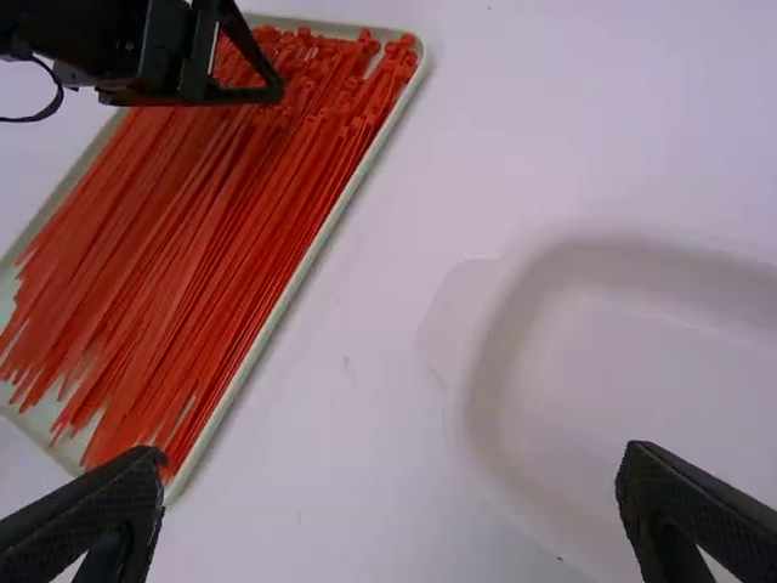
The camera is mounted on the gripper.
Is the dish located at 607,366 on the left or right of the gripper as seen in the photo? Right
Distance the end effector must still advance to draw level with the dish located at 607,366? 12.4 cm
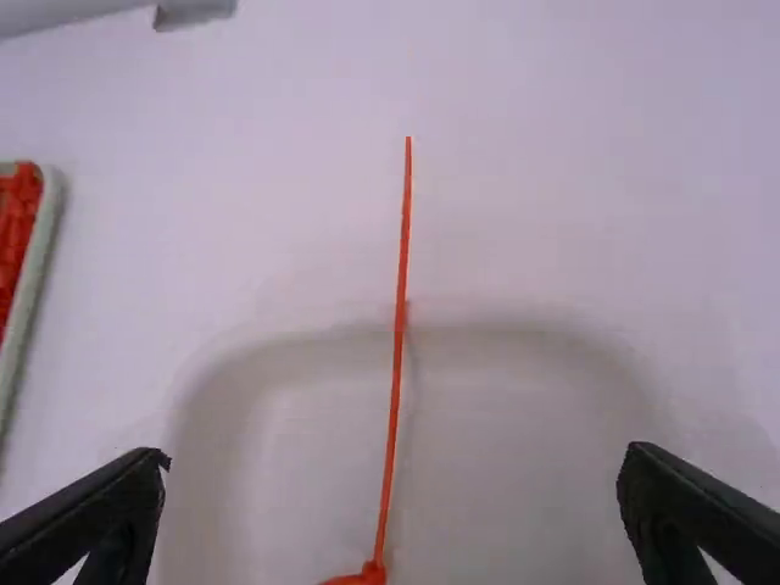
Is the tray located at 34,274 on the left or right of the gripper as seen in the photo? Left
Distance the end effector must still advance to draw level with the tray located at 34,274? 18.0 cm
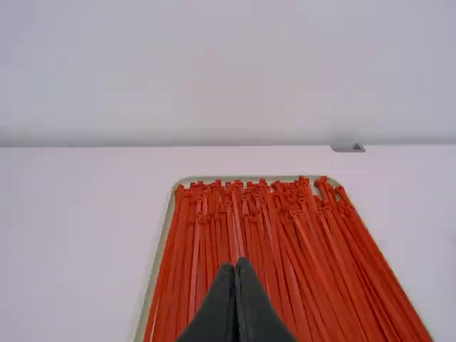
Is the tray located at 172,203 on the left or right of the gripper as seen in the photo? Left
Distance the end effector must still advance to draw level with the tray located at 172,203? 27.2 cm
